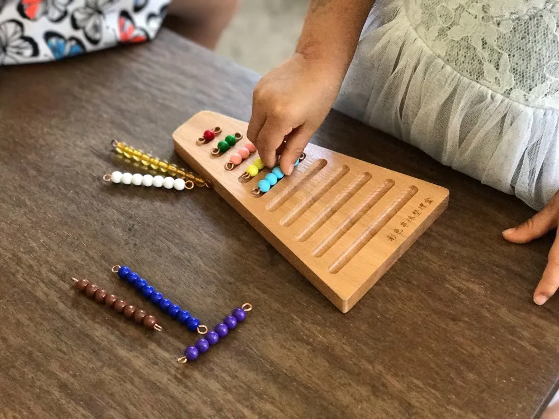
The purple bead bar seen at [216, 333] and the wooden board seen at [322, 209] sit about 10.7 centimetres from each other.
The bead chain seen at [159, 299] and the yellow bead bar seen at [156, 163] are 11.6 centimetres apart.
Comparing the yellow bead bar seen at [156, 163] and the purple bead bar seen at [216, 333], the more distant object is the yellow bead bar.
